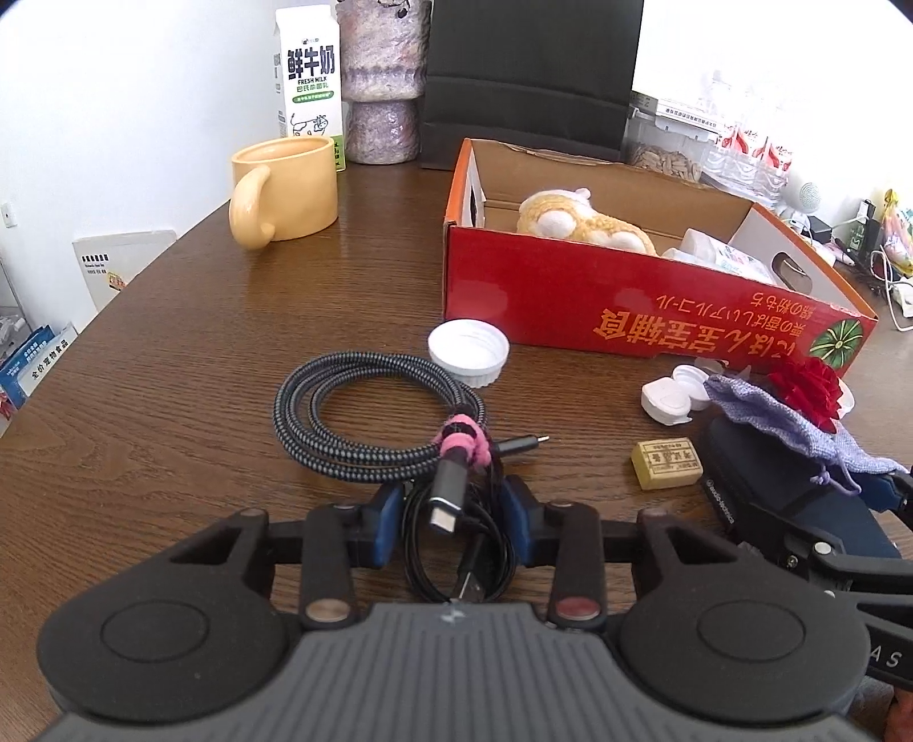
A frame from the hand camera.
**If a vertical line swept across the image from right to left, which would it hit last: the plush toy or the grey plug?**
the grey plug

**Suppose a coordinate system puts the plush toy at a higher x than the grey plug. Toward which image side, left or right, does x increase?**
right

**Consider two claims. First: the grey plug is farther from the lens than the white bottle cap at x=468, y=353. Second: the white bottle cap at x=468, y=353 is farther from the lens than the grey plug. Which one is wrong, the second claim or the first claim?**
the first claim

**If the photo is trimmed a little at a time from the bottom, which of the plush toy or the white bottle cap at x=468, y=353 gets cut off first?**
the white bottle cap

